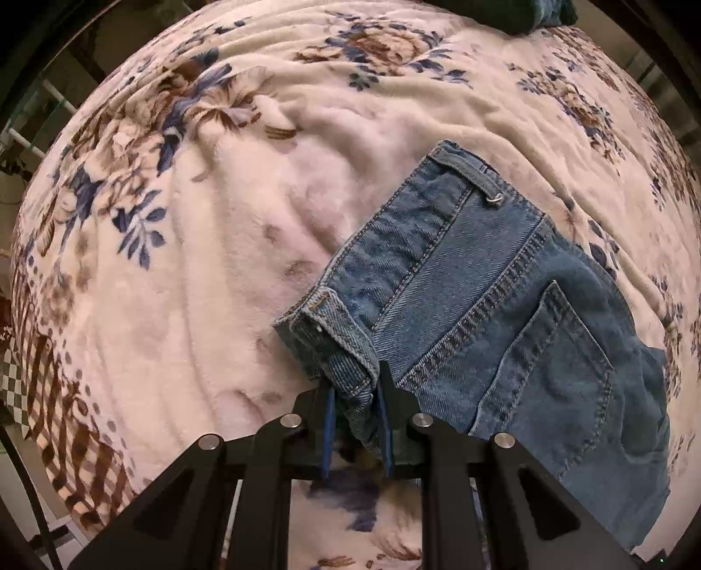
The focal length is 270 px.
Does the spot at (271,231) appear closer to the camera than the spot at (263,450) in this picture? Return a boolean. False
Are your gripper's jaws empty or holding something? Your gripper's jaws are holding a bit of the denim garment's edge.
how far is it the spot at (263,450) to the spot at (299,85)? Roughly 26.9cm.
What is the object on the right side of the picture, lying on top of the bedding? It is a blue denim garment with a stitched pocket.
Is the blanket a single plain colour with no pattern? No, the blanket has a pattern of flowers and leaves on it.
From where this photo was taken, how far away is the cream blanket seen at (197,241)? Roughly 16.0cm.
